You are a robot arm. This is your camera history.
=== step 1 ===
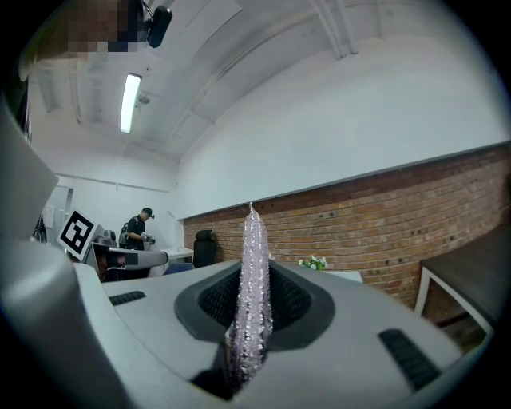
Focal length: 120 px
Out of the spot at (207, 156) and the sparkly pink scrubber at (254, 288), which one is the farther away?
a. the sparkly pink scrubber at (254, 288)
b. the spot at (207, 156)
b. the spot at (207, 156)
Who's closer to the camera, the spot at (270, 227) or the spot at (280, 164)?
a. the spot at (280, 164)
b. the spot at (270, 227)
a. the spot at (280, 164)
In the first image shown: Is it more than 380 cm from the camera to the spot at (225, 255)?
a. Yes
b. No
b. No
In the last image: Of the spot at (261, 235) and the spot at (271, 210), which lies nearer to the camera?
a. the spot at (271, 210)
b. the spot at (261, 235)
b. the spot at (261, 235)
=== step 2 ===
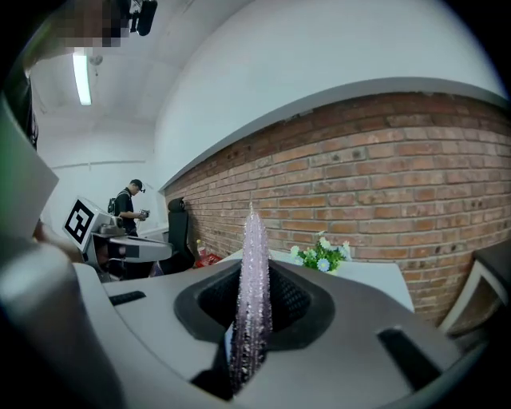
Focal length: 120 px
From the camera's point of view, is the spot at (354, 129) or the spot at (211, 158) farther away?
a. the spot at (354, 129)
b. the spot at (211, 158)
b. the spot at (211, 158)
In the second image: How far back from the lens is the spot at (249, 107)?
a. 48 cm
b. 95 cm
a. 48 cm
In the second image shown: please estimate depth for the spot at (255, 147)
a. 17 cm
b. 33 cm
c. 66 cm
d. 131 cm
c. 66 cm
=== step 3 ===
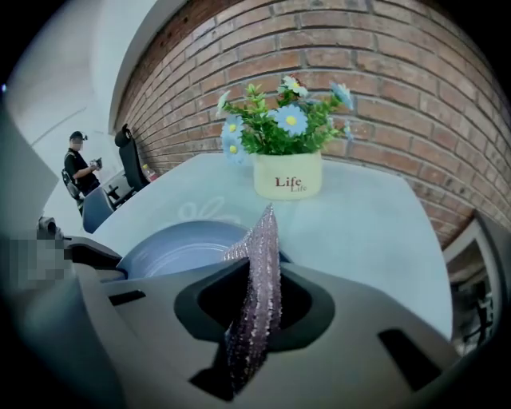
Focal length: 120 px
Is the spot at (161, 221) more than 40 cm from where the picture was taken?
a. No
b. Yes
a. No
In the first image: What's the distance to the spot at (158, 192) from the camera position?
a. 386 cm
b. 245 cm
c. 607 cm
b. 245 cm
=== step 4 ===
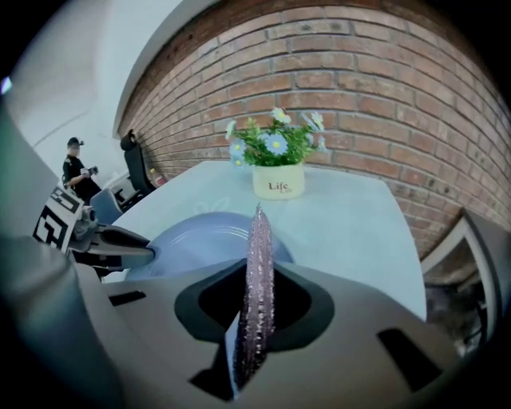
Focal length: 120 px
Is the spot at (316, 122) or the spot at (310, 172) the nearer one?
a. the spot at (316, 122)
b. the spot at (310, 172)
a. the spot at (316, 122)
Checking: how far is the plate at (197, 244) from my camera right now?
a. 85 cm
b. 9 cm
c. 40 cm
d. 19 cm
d. 19 cm
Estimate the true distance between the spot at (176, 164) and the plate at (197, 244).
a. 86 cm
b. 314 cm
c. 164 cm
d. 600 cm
a. 86 cm
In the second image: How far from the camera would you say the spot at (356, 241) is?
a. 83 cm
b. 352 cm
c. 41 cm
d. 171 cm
c. 41 cm
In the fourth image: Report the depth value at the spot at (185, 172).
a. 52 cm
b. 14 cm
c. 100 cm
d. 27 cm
a. 52 cm
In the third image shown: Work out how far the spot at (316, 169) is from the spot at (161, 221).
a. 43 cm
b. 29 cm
b. 29 cm
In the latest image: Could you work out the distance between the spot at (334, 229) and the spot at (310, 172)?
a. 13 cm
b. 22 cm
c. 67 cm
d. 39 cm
b. 22 cm
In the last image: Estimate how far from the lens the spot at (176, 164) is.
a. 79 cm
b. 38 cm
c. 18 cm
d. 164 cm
a. 79 cm
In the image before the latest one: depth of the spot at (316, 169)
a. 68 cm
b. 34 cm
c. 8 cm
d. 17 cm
d. 17 cm
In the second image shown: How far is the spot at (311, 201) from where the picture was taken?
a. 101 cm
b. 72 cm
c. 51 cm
c. 51 cm
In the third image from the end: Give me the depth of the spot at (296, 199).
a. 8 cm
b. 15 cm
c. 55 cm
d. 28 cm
c. 55 cm
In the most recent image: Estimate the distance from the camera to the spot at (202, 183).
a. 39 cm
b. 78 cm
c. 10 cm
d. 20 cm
a. 39 cm
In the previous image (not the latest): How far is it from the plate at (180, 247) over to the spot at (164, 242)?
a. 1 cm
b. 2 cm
b. 2 cm
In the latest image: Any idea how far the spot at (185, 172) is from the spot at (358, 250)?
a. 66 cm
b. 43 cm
a. 66 cm
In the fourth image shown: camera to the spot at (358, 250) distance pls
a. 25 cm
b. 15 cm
b. 15 cm
